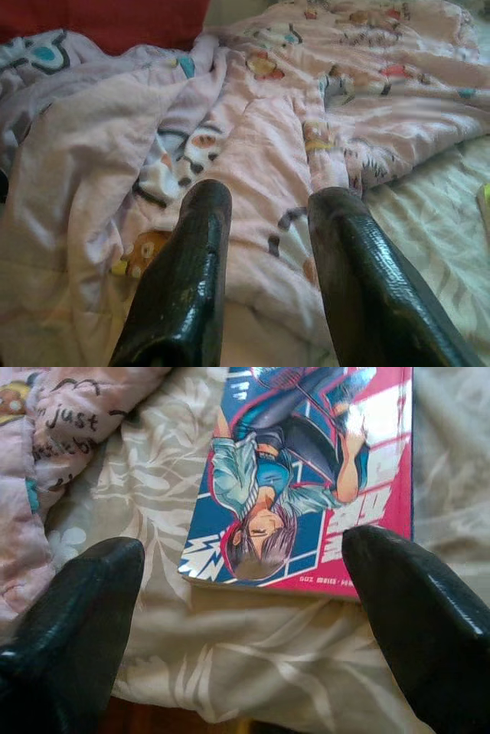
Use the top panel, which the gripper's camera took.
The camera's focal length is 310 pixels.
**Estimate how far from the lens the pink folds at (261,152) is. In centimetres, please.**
32.8 cm.

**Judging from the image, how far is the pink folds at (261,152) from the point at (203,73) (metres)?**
0.264 m.

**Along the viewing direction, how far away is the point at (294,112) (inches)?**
17.3 in.

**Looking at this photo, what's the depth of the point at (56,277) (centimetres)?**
29.5 cm.

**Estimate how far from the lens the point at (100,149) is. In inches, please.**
12.4 in.

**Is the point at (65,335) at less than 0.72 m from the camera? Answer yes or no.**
Yes.

